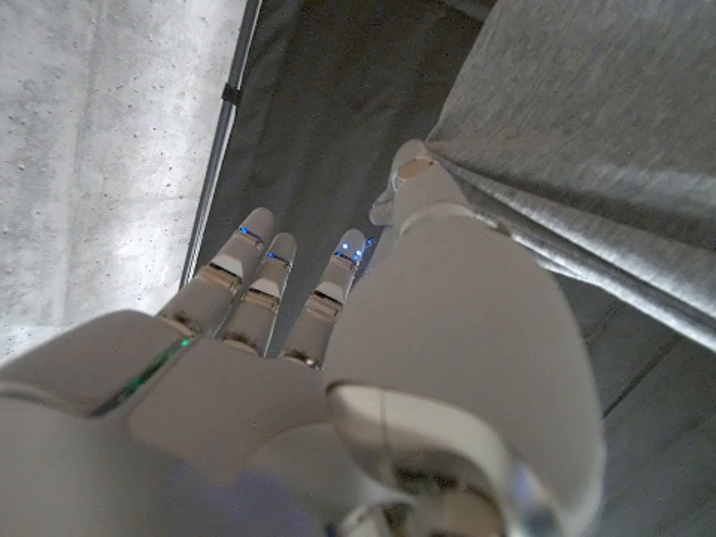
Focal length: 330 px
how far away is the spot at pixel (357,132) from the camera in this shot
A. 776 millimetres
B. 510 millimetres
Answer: B.
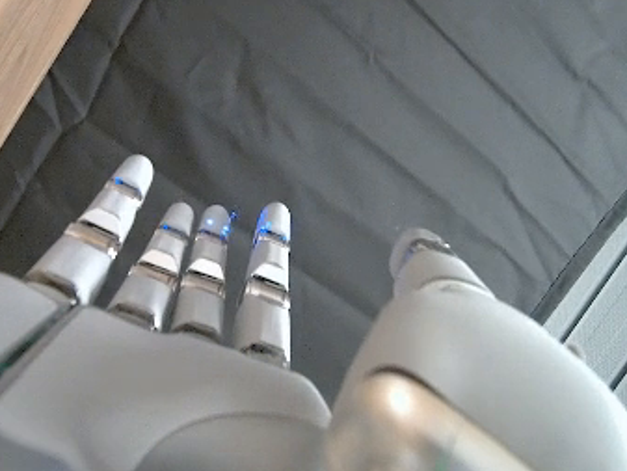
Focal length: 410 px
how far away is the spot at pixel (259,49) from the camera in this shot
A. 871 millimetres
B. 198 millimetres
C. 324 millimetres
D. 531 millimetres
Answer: D.
